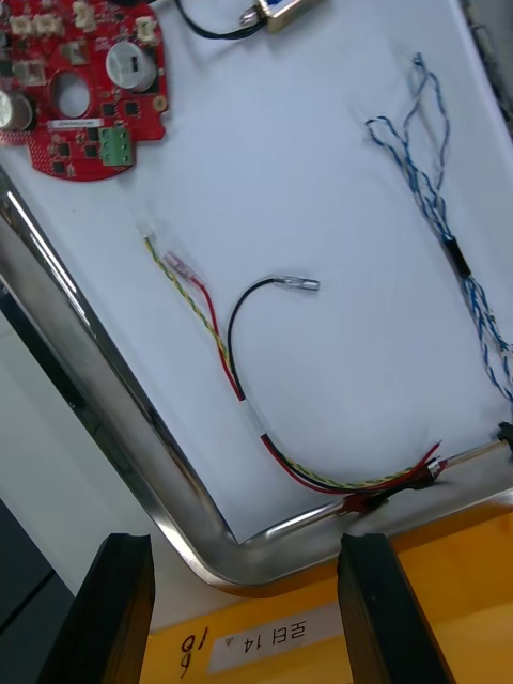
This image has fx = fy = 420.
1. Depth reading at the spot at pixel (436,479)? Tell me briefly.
The z-distance from the camera to the spot at pixel (436,479) is 0.218 m.
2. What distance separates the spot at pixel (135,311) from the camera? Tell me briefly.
Measured from the camera, the spot at pixel (135,311) is 0.221 m away.
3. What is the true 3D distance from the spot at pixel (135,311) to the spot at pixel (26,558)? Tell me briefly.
distance from the spot at pixel (135,311) to the spot at pixel (26,558) is roughly 0.198 m
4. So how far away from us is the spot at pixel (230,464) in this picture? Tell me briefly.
The range from the camera to the spot at pixel (230,464) is 0.240 m.
